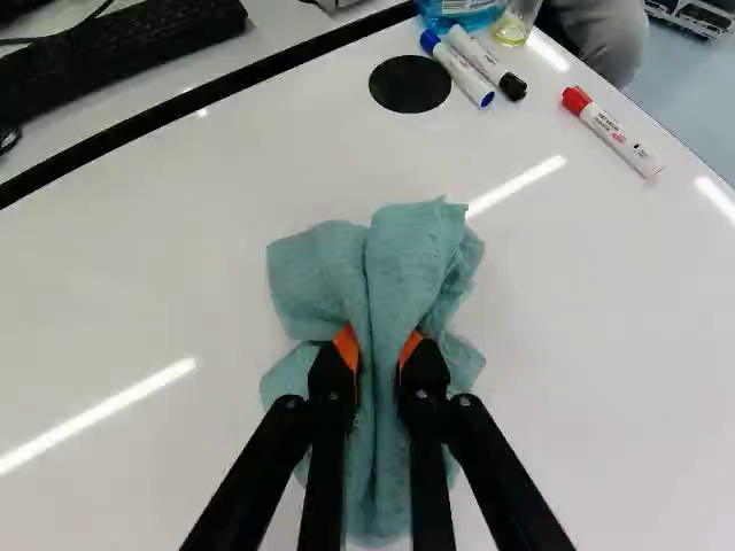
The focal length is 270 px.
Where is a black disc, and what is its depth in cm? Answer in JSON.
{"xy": [407, 83], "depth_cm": 30.0}
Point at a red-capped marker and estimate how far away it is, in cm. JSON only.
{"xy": [575, 98], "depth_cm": 27.4}
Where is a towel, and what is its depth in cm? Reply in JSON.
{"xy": [394, 276], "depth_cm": 13.3}
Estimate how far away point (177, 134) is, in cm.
28.5
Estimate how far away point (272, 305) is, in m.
0.223
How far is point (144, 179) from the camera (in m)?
0.267
